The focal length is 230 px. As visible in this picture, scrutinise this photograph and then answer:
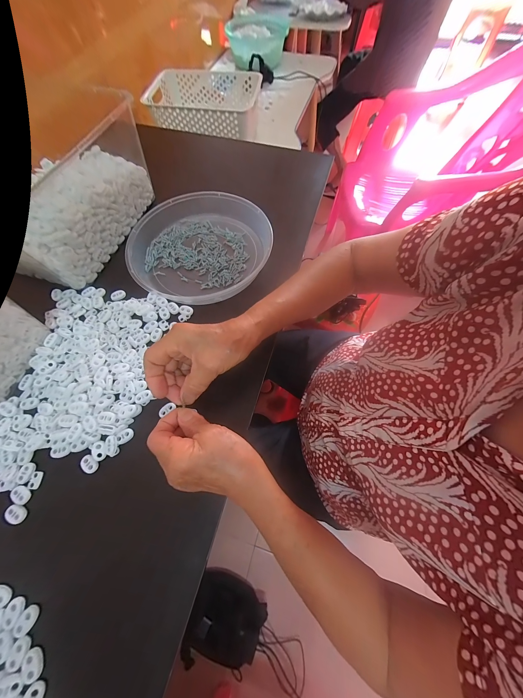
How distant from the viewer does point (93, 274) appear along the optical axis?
38.1 centimetres

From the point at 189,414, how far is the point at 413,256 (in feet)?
0.919

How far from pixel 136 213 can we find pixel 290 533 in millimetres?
552

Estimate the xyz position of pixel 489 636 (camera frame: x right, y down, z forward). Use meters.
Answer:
(0.142, 0.179, 0.141)

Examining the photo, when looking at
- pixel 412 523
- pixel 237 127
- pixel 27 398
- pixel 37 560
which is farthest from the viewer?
pixel 237 127

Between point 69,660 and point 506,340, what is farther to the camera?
point 69,660

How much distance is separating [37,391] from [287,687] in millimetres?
1091

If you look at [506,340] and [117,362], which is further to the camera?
[117,362]

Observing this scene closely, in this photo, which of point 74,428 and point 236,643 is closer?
point 74,428

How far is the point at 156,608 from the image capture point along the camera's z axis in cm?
23.1

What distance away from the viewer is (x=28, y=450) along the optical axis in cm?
27.7

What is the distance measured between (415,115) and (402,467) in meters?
1.386

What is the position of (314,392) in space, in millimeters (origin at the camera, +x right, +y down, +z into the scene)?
(89, 73, 382)

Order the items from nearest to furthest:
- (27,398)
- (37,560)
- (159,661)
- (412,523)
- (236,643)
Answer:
(412,523) → (159,661) → (37,560) → (27,398) → (236,643)

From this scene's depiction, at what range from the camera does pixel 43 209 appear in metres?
0.326

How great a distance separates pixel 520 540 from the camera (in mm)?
133

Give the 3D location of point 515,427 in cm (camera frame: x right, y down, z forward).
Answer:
(15.4, 4.8, 13.7)

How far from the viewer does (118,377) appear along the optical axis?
311 mm

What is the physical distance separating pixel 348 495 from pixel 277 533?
0.148 m

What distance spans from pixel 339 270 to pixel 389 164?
3.743 feet

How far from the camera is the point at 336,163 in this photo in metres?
1.460

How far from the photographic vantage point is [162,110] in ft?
2.047

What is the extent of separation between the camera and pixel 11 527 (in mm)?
249
